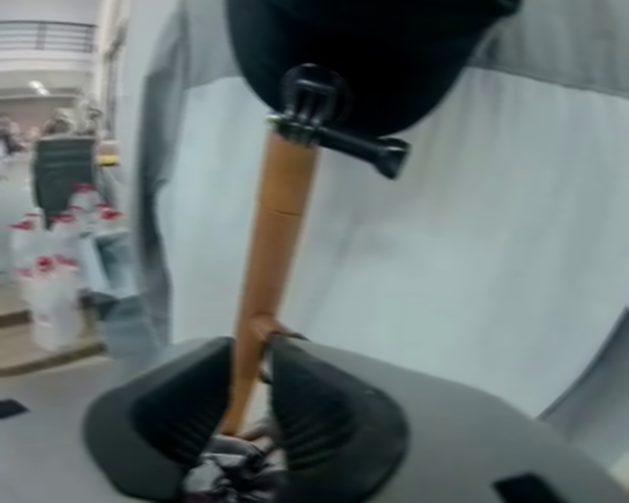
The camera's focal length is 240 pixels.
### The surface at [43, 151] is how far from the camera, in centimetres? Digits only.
90.9

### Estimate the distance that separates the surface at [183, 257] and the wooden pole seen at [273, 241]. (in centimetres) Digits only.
13.2

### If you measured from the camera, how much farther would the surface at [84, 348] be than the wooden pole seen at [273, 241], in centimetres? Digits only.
76.0

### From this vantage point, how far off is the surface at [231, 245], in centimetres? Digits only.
21.8

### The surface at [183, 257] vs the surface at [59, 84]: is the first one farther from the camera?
no

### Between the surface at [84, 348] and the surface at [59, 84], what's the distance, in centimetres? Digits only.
625.1

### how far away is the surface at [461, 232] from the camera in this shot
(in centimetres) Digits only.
13.8

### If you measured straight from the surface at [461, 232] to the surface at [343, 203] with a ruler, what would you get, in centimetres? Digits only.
7.5

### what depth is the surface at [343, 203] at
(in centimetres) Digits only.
16.6

